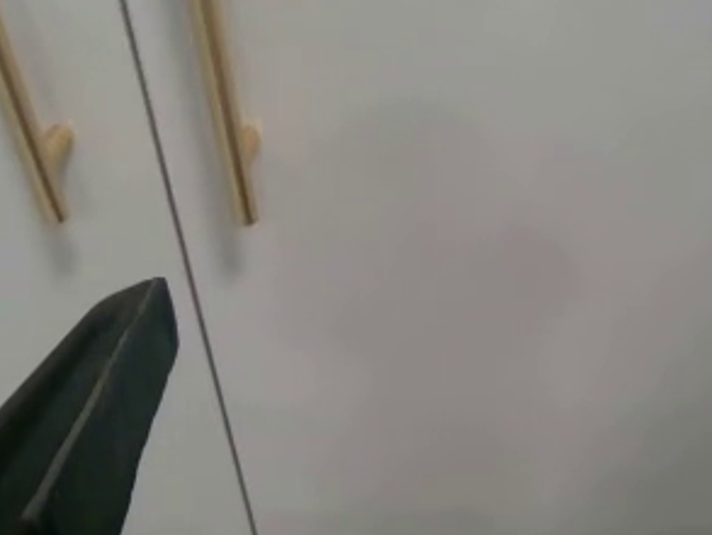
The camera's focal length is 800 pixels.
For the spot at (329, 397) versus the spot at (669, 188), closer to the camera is the spot at (669, 188).
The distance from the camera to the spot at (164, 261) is 0.387 m.
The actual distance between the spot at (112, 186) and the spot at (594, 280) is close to 0.223 m.
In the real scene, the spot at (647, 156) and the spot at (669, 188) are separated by 0.019 m, point to point.
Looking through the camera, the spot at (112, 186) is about 0.365 m away.
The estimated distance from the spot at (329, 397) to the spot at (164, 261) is 0.115 m.
